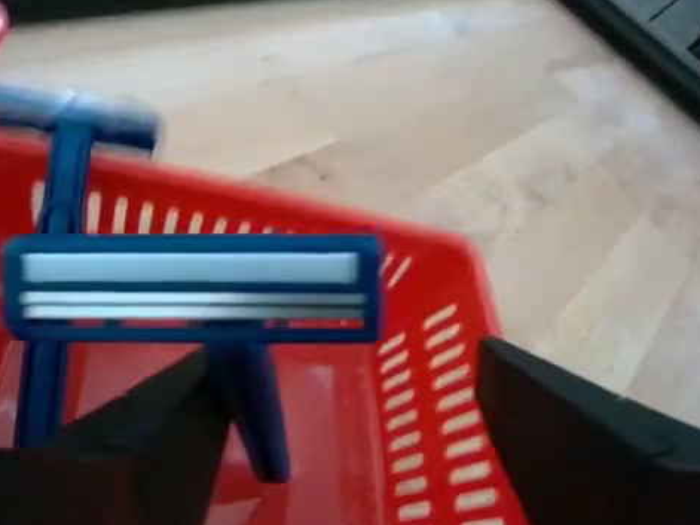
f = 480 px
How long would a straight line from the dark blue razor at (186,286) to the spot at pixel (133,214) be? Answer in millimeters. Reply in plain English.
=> About 69 mm apart.
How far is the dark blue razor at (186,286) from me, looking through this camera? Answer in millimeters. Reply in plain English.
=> 73 mm, roughly.
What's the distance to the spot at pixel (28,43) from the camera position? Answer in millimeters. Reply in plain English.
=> The depth is 199 mm.
